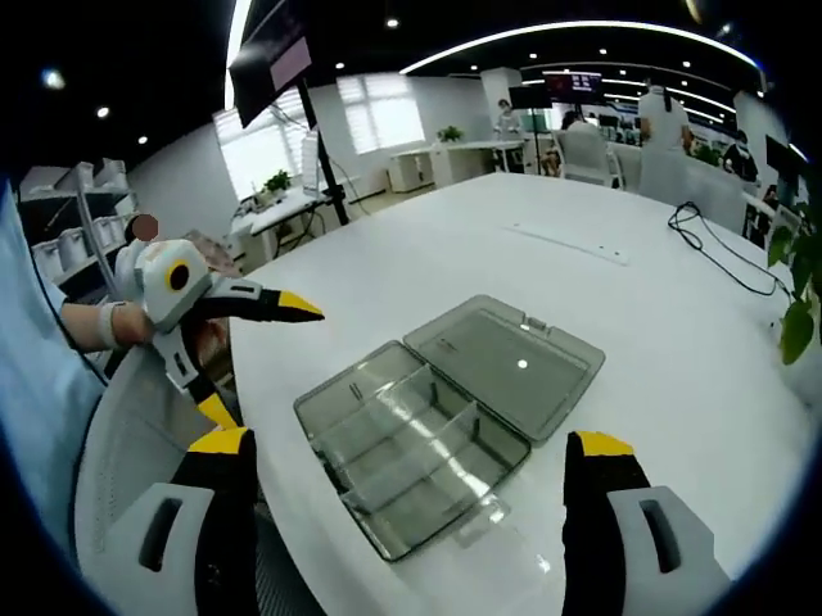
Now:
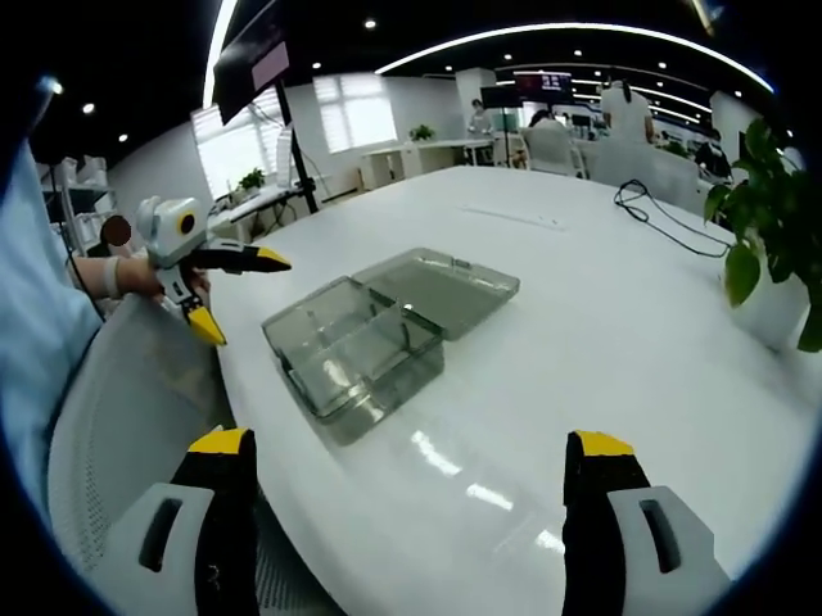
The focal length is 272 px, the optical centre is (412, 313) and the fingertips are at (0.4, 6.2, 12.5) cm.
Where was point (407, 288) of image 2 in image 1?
[474, 356]
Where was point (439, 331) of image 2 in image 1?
[527, 444]
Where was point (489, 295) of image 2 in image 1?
[572, 370]
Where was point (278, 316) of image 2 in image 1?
[313, 392]
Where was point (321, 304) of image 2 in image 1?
[366, 377]
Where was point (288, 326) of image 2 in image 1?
[328, 405]
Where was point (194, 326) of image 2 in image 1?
[207, 420]
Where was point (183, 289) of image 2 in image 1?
[186, 363]
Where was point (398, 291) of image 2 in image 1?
[464, 365]
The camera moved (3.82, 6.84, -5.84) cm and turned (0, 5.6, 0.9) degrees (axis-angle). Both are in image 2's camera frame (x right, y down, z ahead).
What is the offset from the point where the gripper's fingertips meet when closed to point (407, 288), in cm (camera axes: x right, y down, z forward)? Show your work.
Same point in image 1: (474, 356)
Lens distortion: small
With the camera's turn undone = (474, 356) rotated by (0, -5.6, -0.9) degrees = (447, 355)
Parallax in y = 355 − 288 = 67 px
Pixels from centre = 355 − 313 = 42 px
Depth = (focal length × move down − pixels from centre × move ahead) ÷ parallax = (272 × 6.84 − 42 × (-5.84)) ÷ 67 = (1860.48 − (-245.28)) ÷ 67 = 2105.76 ÷ 67 = 31.4 cm
Right of the camera = (x − centre x) × depth ÷ focal length = (407 − 412) × 31.4 ÷ 272 = -0.6 cm
Down from the camera = (y − centre y) × depth ÷ focal length = (288 − 313) × 31.4 ÷ 272 = -2.9 cm
Offset = (right, down, depth) − fingertips = (-0.6, -2.9, 31.4) − (0.4, 6.2, 12.5) = (-1.0, -9.1, 18.9) cm
Between the fingers? no
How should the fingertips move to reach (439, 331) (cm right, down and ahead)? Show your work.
Same point in image 1: (527, 444)
Lens distortion: too large to triangulate
Depth by eye ≈ 21.5 cm
Right of the camera = (x − centre x) × depth ÷ focal length = (439 − 412) × 21.5 ÷ 272 = 2.1 cm
Down from the camera = (y − centre y) × depth ÷ focal length = (331 − 313) × 21.5 ÷ 272 = 1.4 cm
Offset = (right, down, depth) − fingertips = (2.1, 1.4, 21.5) − (0.4, 6.2, 12.5) = (1.7, -4.8, 9.0) cm
Between the fingers? no
